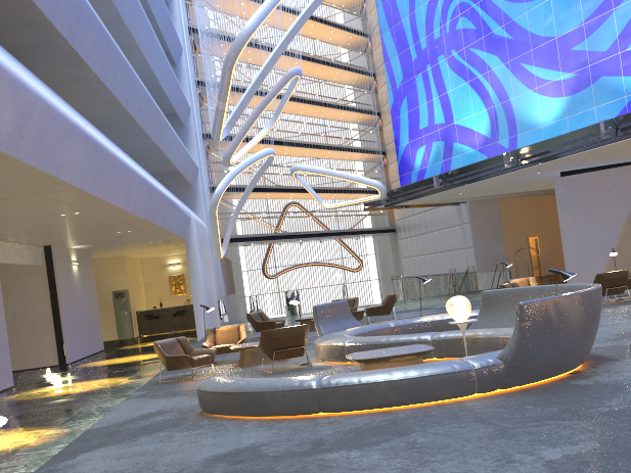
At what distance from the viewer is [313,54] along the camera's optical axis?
53.9 m

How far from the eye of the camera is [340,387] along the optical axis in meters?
9.95

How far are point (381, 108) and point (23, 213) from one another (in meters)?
44.9

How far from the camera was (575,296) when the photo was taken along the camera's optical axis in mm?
10679

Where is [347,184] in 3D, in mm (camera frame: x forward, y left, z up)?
(55316, -1900, 3145)

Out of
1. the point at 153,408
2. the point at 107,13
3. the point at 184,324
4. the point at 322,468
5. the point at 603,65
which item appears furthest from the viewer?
the point at 184,324

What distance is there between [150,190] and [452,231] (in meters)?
29.7

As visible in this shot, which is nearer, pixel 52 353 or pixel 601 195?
pixel 52 353

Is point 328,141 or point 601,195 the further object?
point 328,141

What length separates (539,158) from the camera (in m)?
28.3

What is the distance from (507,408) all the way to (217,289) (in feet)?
101

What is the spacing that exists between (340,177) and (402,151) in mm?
3974

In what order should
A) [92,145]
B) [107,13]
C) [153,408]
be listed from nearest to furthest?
[153,408] < [92,145] < [107,13]

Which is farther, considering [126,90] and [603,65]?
[603,65]

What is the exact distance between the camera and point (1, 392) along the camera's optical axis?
18727 mm

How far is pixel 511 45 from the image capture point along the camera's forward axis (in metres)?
31.9

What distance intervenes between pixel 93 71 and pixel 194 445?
10.0 meters

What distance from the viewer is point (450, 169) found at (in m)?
36.7

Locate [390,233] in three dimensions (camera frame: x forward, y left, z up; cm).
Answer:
(5937, -483, 18)

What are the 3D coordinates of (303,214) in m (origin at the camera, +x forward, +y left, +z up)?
(50.51, 0.70, 1.24)

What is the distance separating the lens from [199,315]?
3093 cm

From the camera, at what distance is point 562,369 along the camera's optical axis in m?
10.7

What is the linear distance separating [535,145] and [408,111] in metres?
11.9
